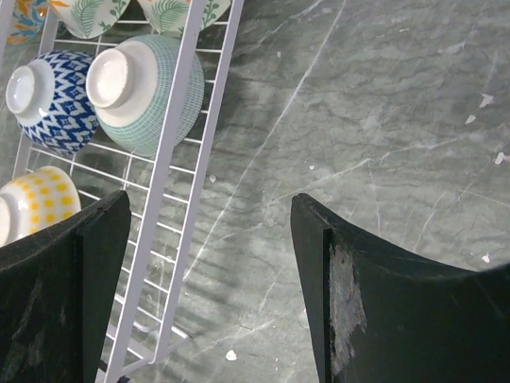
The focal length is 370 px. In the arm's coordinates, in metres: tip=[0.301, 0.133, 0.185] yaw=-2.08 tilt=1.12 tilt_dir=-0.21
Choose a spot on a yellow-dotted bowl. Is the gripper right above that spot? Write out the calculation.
Yellow-dotted bowl: pixel (40, 199)
Going straight down, the gripper lands at: (335, 202)
Error right in the picture ~ -0.263 m
Error up in the picture ~ 0.003 m
Picture right, in the arm's axes = (cos(yaw), sin(yaw)) = (cos(-2.08), sin(-2.08)) = (-0.487, -0.873)
Picture up, in the arm's axes = (-sin(yaw), cos(yaw)) = (0.873, -0.487)
Move = error right * picture right + error up * picture up = -0.263 * (-0.487, -0.873) + 0.003 * (0.873, -0.487) = (0.131, 0.228) m
Goal = tip + move = (0.301, 0.133) + (0.131, 0.228) = (0.432, 0.361) m
Distance to move = sqrt(0.131**2 + 0.228**2) = 0.263 m
Lined up (within 0.02 m)? 0.263 >= 0.02, so no
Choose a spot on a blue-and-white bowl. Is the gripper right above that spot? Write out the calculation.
Blue-and-white bowl: pixel (45, 96)
Going straight down, the gripper lands at: (335, 202)
Error right in the picture ~ -0.245 m
Error up in the picture ~ 0.100 m
Picture right, in the arm's axes = (cos(yaw), sin(yaw)) = (cos(-2.08), sin(-2.08)) = (-0.487, -0.873)
Picture up, in the arm's axes = (-sin(yaw), cos(yaw)) = (0.873, -0.487)
Move = error right * picture right + error up * picture up = -0.245 * (-0.487, -0.873) + 0.100 * (0.873, -0.487) = (0.207, 0.165) m
Goal = tip + move = (0.301, 0.133) + (0.207, 0.165) = (0.508, 0.298) m
Distance to move = sqrt(0.207**2 + 0.165**2) = 0.265 m
Lined up (within 0.02 m)? 0.265 >= 0.02, so no
